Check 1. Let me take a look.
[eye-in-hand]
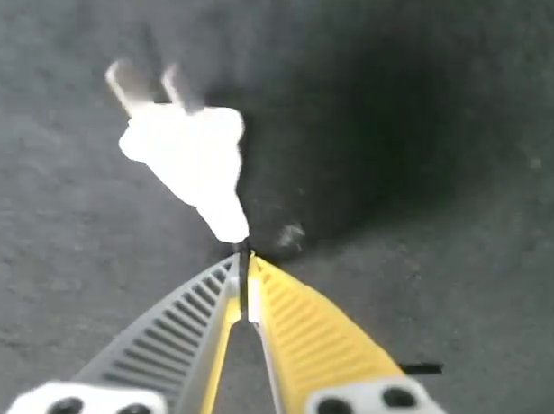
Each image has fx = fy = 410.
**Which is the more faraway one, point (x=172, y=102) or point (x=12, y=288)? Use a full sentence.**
Of point (x=172, y=102) and point (x=12, y=288), the more remote from the camera is point (x=12, y=288).

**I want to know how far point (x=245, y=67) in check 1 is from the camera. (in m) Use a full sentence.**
The distance from the camera to point (x=245, y=67) in check 1 is 0.094 m.

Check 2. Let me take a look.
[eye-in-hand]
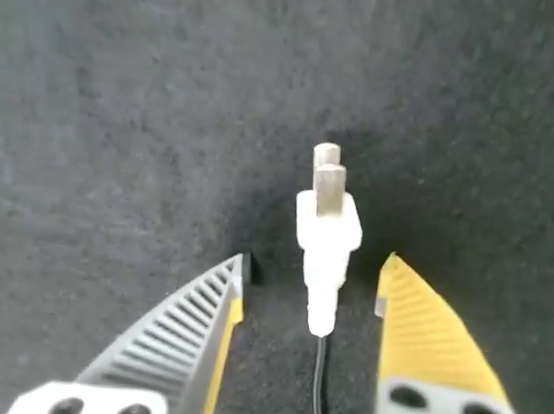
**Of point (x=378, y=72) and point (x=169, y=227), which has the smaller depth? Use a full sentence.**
From the camera's viewpoint, the closer of point (x=378, y=72) and point (x=169, y=227) is point (x=378, y=72).

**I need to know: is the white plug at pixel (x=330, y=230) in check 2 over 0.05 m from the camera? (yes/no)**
Yes.

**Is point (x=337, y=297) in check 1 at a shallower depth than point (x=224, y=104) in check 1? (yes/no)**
No.

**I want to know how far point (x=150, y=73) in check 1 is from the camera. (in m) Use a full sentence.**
The distance between the camera and point (x=150, y=73) in check 1 comes out to 0.094 m.

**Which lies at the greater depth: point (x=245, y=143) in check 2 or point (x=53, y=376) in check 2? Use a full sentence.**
As for point (x=245, y=143) in check 2 and point (x=53, y=376) in check 2, the farther away is point (x=53, y=376) in check 2.

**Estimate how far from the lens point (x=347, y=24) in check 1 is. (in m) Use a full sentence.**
The camera is separated from point (x=347, y=24) in check 1 by 0.089 m.

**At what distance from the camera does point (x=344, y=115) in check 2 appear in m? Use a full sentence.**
Point (x=344, y=115) in check 2 appears at a camera distance of 0.121 m.

